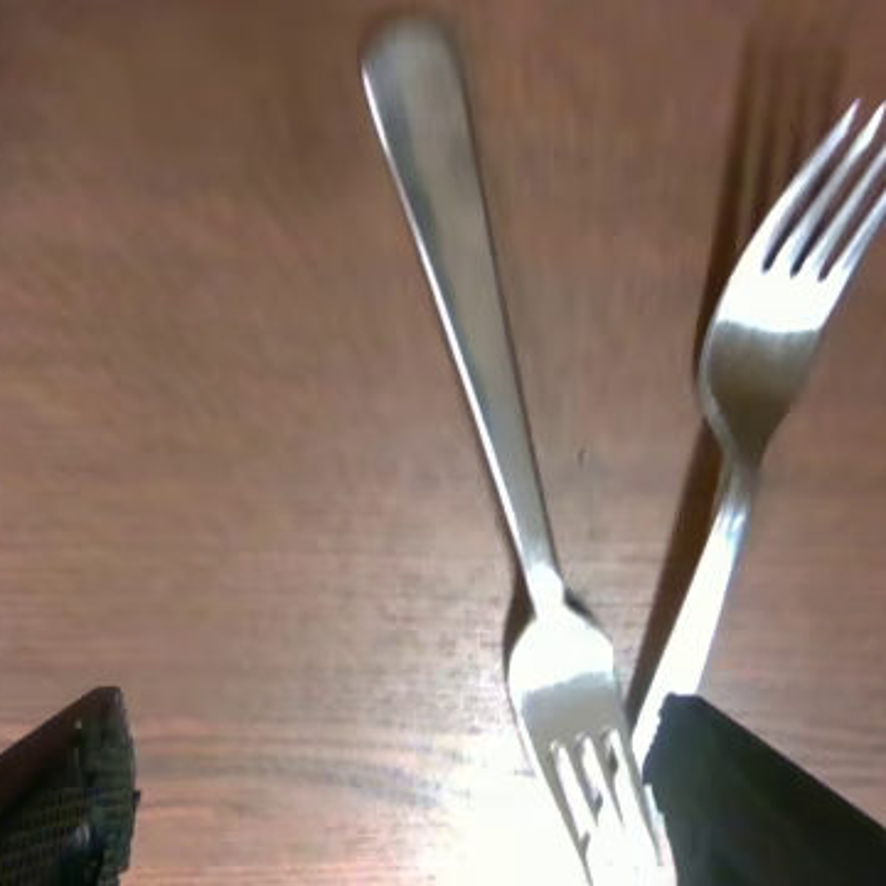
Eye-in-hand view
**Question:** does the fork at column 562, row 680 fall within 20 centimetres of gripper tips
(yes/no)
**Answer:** Yes.

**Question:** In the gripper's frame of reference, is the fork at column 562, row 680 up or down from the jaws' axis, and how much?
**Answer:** Down 6.2 centimetres.

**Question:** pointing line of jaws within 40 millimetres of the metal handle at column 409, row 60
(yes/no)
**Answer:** No.

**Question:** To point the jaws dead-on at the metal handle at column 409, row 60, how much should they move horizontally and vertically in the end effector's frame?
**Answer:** Right 0.3 centimetres, then up 7.4 centimetres.

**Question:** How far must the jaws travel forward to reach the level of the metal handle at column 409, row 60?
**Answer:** About 9.3 centimetres.

